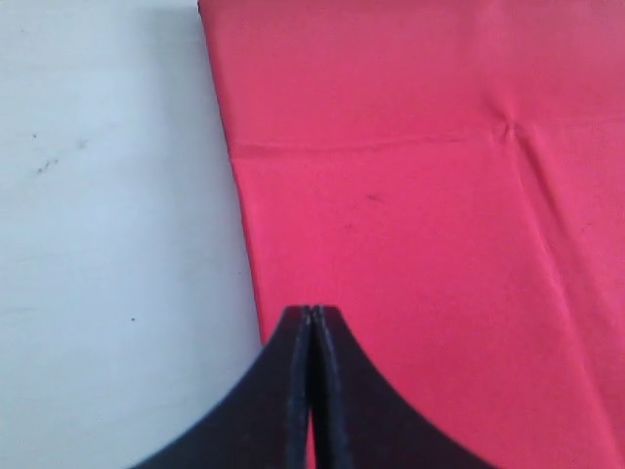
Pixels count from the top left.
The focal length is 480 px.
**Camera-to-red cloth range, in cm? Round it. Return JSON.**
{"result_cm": 34}

